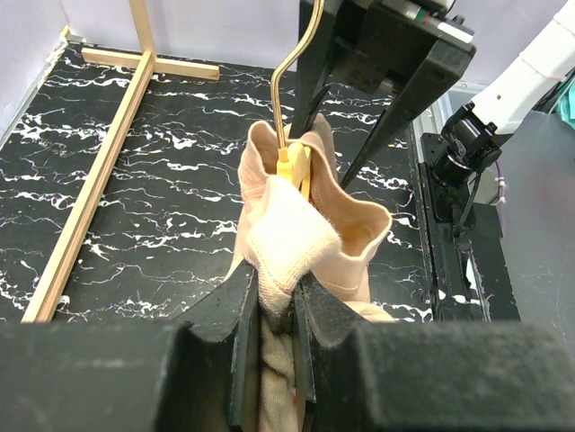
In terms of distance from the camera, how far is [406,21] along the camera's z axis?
18.1 centimetres

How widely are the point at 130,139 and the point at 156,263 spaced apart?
0.247 metres

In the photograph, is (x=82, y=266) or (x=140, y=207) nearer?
(x=82, y=266)

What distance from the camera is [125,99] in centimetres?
60.7

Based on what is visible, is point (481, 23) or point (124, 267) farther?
point (481, 23)

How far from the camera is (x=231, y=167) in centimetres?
60.4

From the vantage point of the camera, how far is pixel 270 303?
111 mm

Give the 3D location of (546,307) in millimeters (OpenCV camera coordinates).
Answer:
(401, 134, 525)

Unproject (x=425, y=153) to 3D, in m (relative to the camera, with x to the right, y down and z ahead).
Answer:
(0.268, -0.120, 0.652)

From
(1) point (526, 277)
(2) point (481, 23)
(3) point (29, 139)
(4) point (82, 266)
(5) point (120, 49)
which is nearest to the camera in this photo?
(4) point (82, 266)

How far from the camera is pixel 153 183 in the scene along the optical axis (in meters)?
0.573

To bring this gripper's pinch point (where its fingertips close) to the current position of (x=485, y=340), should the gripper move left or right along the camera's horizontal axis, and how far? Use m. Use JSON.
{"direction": "right", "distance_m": 0.021}

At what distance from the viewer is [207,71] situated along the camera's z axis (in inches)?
27.61

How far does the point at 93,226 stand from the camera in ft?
1.716

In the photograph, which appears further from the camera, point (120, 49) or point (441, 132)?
point (120, 49)

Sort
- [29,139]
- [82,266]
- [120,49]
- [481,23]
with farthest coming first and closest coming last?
[120,49]
[481,23]
[29,139]
[82,266]

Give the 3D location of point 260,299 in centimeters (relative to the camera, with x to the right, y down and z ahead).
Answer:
(-0.6, 2.6, 11.2)

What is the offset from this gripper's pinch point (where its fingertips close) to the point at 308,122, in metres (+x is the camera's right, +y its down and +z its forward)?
(0.021, -0.087, 0.101)

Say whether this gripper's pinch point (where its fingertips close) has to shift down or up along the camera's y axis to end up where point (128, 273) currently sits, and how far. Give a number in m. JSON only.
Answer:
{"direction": "down", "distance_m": 0.058}

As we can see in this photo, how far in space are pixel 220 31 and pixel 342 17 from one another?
599mm

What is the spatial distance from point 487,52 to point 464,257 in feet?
1.538

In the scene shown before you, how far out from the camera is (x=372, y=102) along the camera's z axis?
0.726m

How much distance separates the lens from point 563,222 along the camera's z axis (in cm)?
61.0

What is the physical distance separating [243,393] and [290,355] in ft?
0.163

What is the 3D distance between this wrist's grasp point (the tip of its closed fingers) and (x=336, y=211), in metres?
0.059

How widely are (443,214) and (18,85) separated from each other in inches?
31.00

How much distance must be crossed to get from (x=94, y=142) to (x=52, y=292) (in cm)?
27.4
